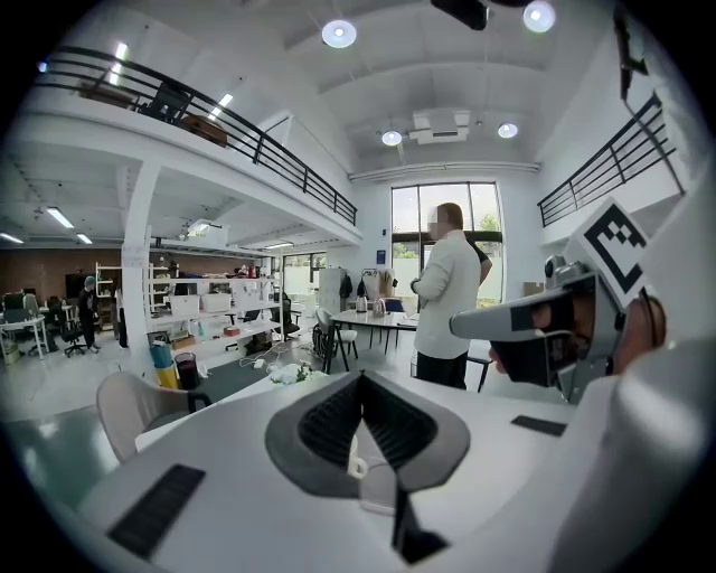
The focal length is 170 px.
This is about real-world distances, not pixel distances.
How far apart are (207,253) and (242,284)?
773 millimetres

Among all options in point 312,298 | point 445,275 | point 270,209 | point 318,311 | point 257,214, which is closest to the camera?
point 445,275

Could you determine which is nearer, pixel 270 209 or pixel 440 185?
pixel 270 209

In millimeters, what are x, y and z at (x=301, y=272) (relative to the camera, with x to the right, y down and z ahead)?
(-2332, -597, 6730)

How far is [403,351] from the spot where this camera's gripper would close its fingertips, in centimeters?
279.7

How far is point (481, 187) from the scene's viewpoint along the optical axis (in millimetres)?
4239

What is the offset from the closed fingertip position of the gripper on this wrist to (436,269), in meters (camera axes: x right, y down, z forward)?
(0.395, -0.145, 0.709)

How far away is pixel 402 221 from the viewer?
5207mm

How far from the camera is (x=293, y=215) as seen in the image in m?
2.851

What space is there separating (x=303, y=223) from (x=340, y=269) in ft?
7.562

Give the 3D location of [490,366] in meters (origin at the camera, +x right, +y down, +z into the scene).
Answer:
(1.932, 1.164, 1.967)

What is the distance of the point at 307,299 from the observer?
612.8 centimetres

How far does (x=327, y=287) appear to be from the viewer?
552.7 cm

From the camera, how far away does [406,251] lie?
5.209 meters

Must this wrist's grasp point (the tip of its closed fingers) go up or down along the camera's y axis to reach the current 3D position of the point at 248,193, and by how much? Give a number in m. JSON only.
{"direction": "up", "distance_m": 1.384}

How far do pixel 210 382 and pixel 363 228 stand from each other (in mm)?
5414

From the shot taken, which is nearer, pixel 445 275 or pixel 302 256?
pixel 445 275

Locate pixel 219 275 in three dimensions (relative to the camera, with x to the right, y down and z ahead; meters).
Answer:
(-1.860, -0.150, 1.902)

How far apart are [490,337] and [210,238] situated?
2613mm

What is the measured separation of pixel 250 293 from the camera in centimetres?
222.2

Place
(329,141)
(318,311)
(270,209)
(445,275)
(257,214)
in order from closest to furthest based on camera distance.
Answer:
(445,275)
(318,311)
(270,209)
(257,214)
(329,141)

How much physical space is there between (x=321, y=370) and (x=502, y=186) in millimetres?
6707

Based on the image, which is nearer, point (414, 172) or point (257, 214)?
point (257, 214)

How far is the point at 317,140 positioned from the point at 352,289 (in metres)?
4.521

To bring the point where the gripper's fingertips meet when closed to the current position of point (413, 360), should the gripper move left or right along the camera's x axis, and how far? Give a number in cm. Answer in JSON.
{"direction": "right", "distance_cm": 64.3}

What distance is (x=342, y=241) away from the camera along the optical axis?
4.956 metres

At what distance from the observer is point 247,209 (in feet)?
9.466
